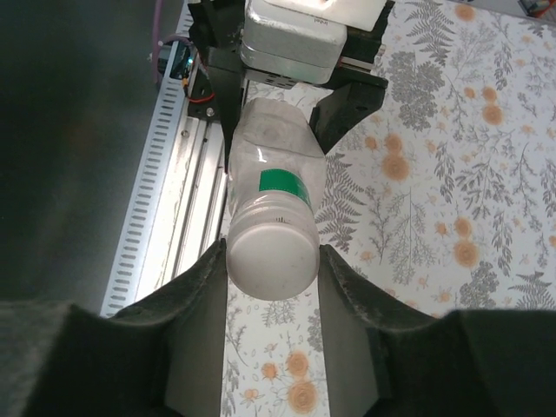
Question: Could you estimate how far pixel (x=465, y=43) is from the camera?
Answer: 24.9 inches.

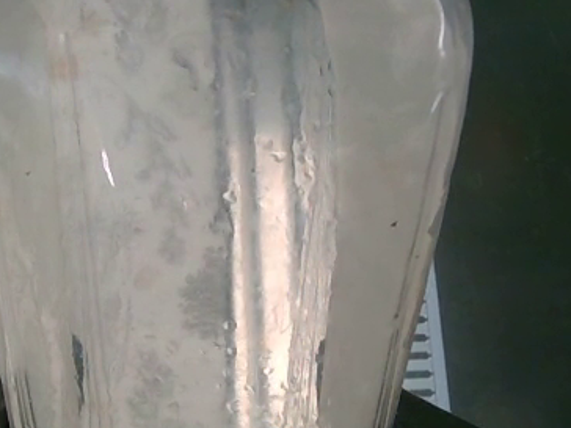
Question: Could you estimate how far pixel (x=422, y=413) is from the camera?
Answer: 4.0 inches.

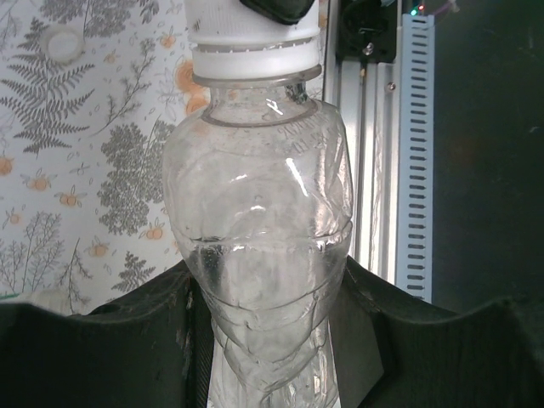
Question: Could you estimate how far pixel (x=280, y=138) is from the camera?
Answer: 3.2 inches.

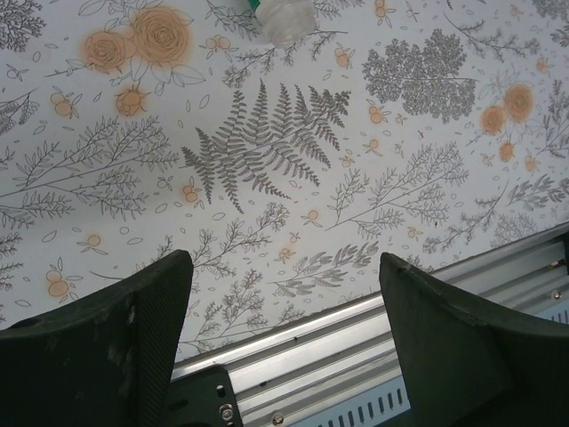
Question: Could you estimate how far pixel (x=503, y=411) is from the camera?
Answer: 2.6 inches.

